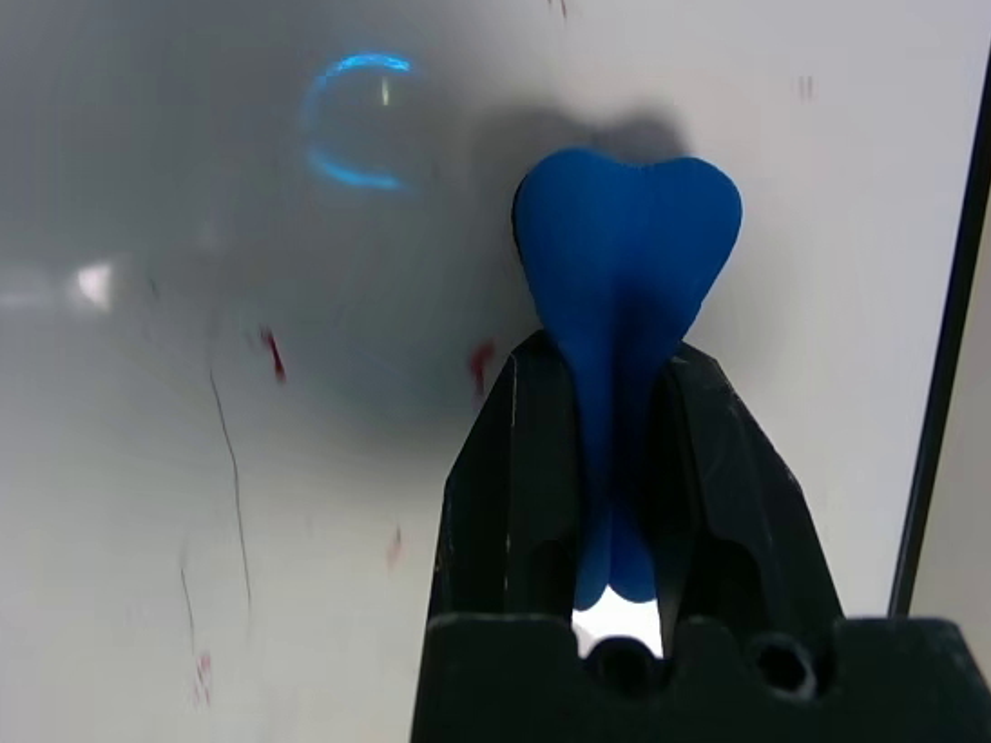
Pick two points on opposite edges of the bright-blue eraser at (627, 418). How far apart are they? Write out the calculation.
Real size ≈ 6.9 cm
Endpoints: (627, 164), (627, 597)
Apparent size = 597 - 164 = 433 px
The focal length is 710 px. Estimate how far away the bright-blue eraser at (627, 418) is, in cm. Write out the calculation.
Distance = focal length × real size / apparent size = 710 × 6.9 / 433 = 11.3 cm
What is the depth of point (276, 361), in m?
0.117
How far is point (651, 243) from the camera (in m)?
0.109
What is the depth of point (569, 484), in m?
0.084
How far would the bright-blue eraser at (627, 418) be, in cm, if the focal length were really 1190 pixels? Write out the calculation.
Distance = focal length × real size / apparent size = 1190 × 6.9 / 433 = 19.0 cm
